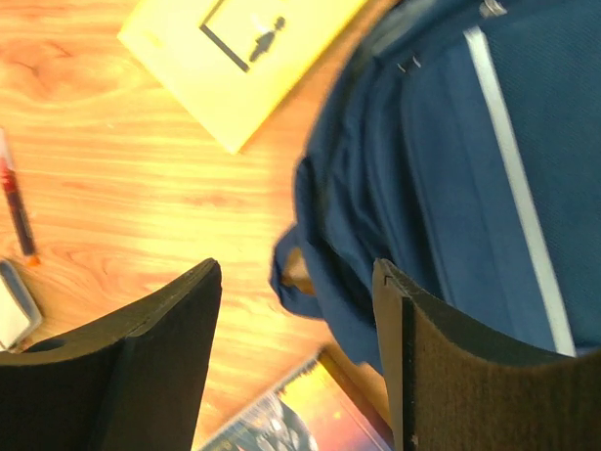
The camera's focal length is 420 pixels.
Moving straight along its axis, the tool tip reaches the level of the red pen at <15, 202> after 19.4 centimetres.
To bring the tool in line with the red pen at <15, 202>, nudge it left.
